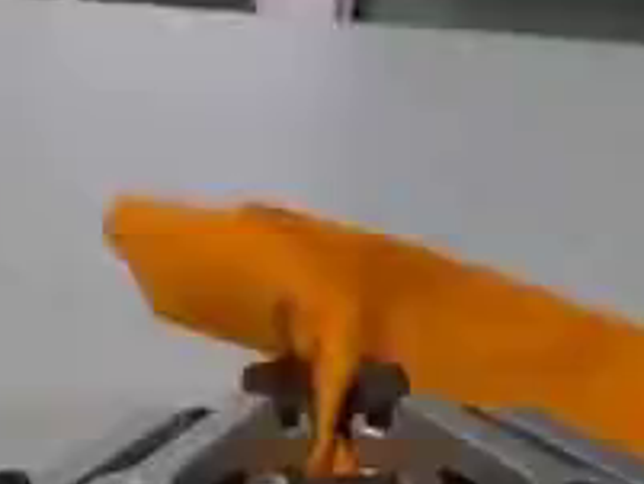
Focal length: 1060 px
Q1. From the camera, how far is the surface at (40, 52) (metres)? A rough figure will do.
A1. Around 0.54 m

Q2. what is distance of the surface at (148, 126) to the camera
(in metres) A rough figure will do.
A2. Around 0.48 m

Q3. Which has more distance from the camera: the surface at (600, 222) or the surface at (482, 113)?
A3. The surface at (482, 113)

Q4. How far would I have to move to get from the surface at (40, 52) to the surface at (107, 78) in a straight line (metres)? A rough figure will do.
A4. Around 0.05 m

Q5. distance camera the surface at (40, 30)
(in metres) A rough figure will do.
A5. Around 0.57 m

